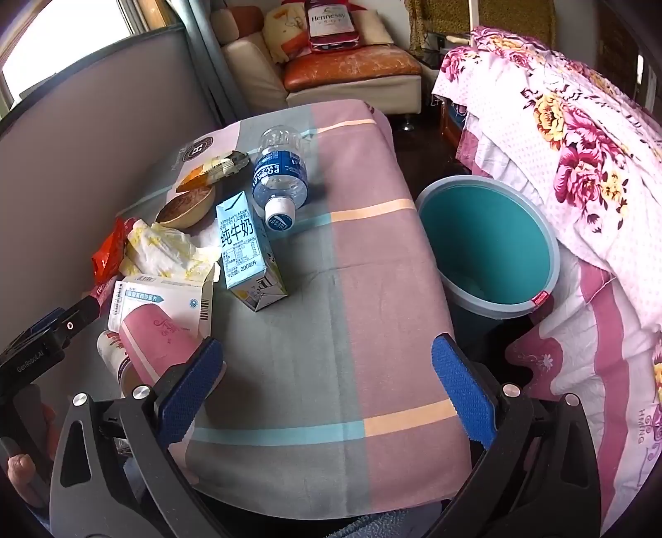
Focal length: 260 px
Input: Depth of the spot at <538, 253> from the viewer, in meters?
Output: 0.293 meters.
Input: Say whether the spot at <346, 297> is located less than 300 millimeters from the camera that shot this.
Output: Yes.
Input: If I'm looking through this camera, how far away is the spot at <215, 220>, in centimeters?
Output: 31.2 centimeters.
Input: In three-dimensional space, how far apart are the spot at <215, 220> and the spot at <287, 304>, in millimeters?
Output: 167 millimeters.
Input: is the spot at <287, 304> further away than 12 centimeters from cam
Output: Yes.
